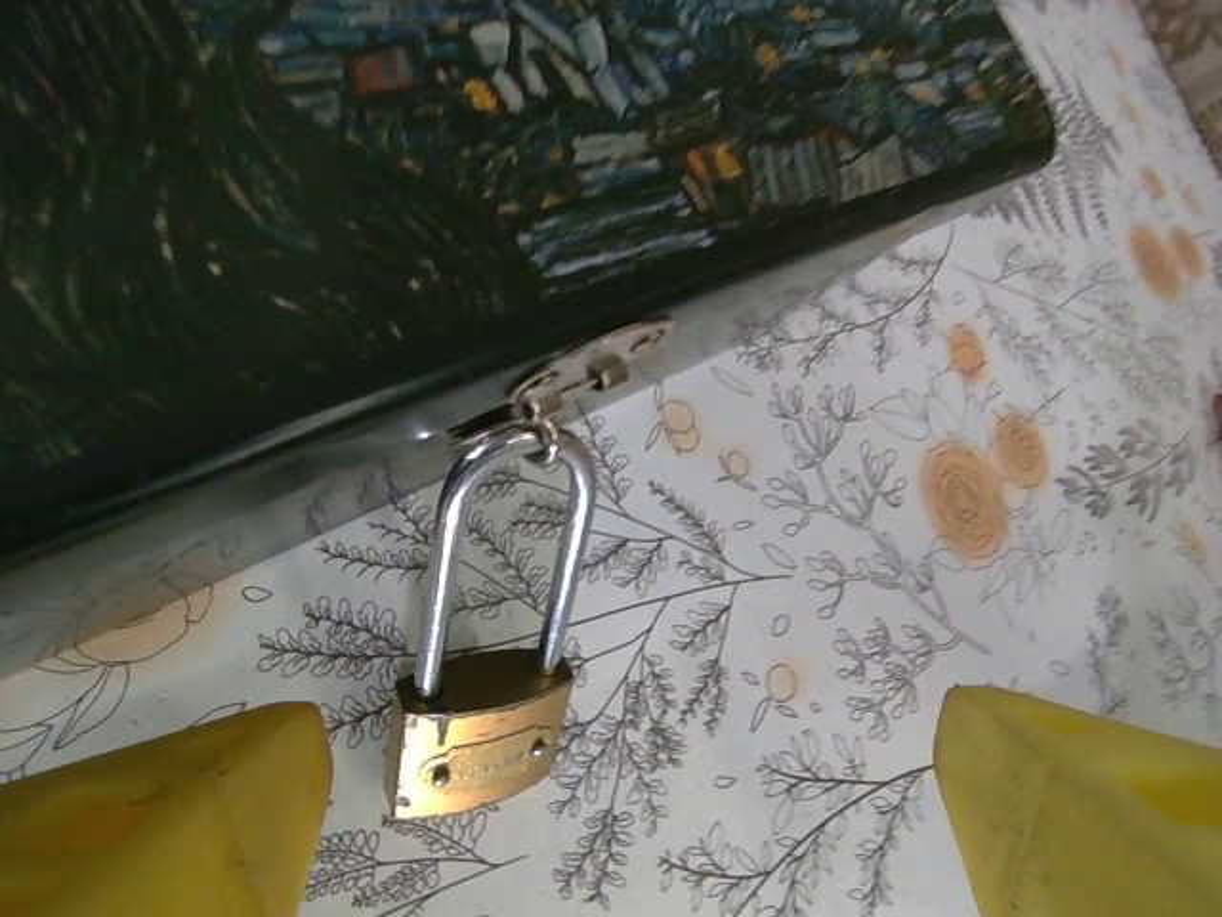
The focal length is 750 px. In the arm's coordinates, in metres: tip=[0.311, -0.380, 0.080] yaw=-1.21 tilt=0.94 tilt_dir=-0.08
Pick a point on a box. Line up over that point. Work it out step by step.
Box: at (382, 191)
Where the gripper would land: (522, 735)
Error right in the picture ~ -0.042 m
Error up in the picture ~ 0.047 m
Picture right, in the arm's axes = (cos(yaw), sin(yaw)) = (cos(-1.21), sin(-1.21)) = (0.353, -0.936)
Picture up, in the arm's axes = (-sin(yaw), cos(yaw)) = (0.936, 0.353)
Move = error right * picture right + error up * picture up = -0.042 * (0.353, -0.936) + 0.047 * (0.936, 0.353) = (0.029, 0.056) m
Target = tip + move = (0.311, -0.380) + (0.029, 0.056) = (0.340, -0.324) m
Distance to move = sqrt(0.029**2 + 0.056**2) = 0.063 m
Lined up already (within 0.02 m)? 0.063 >= 0.02, so no
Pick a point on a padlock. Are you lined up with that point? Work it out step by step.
Padlock: at (478, 738)
Where the gripper would land: (522, 735)
Error right in the picture ~ -0.008 m
Error up in the picture ~ 0.000 m
Picture right, in the arm's axes = (cos(yaw), sin(yaw)) = (cos(-1.21), sin(-1.21)) = (0.353, -0.936)
Picture up, in the arm's axes = (-sin(yaw), cos(yaw)) = (0.936, 0.353)
Move = error right * picture right + error up * picture up = -0.008 * (0.353, -0.936) + 0.000 * (0.936, 0.353) = (-0.003, 0.007) m
Target = tip + move = (0.311, -0.380) + (-0.003, 0.007) = (0.308, -0.373) m
Distance to move = sqrt((-0.003)**2 + 0.007**2) = 0.008 m
Lined up (within 0.02 m)? 0.008 < 0.02, so yes
